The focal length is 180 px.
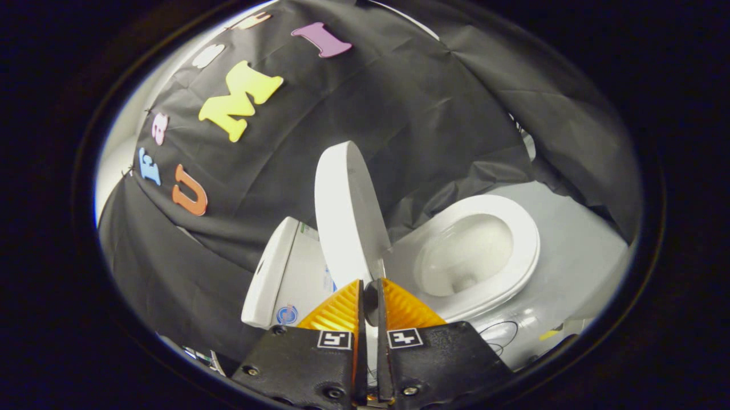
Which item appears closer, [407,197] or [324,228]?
[324,228]

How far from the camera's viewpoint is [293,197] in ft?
2.917

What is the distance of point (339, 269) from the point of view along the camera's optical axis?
5.71 inches

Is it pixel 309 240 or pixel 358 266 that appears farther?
pixel 309 240

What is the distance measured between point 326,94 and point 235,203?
0.794m

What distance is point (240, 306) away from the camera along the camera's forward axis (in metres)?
0.847

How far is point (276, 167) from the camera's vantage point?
0.773 meters

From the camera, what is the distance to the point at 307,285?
1.174ft

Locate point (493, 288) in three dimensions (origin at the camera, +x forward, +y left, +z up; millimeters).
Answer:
(247, -225, -169)

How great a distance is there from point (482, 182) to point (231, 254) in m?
1.767

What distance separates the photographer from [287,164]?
2.557 ft

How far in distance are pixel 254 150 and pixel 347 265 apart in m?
0.839

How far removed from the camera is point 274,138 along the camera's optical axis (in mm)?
690

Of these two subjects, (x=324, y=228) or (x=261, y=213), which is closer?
(x=324, y=228)

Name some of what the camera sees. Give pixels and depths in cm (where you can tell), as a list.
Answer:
- white toilet lid (347, 210)
- small yellow scrap (549, 335)
- tank (285, 279): 32.5 cm

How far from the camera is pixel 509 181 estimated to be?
802 millimetres

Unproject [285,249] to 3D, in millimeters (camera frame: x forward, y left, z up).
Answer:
(386, 197, -110)

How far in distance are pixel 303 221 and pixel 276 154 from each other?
0.453 metres
